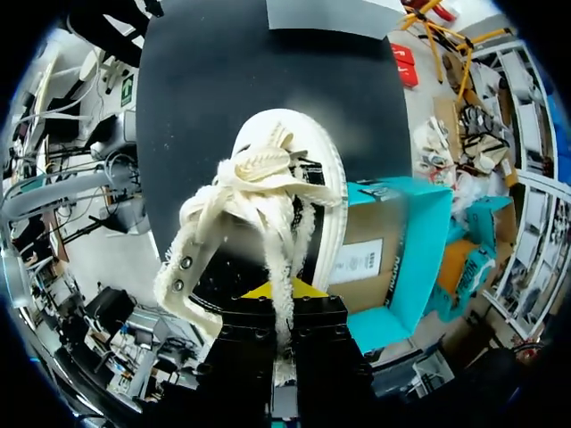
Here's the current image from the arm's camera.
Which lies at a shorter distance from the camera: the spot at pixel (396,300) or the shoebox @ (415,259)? The shoebox @ (415,259).
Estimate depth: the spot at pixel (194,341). 144.3 cm.
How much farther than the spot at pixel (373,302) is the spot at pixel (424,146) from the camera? 54.9 cm.
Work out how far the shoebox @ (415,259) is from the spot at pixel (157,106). 72.2 cm.
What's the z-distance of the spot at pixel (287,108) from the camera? 34.6 cm.
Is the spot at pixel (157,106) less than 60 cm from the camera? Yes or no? Yes.
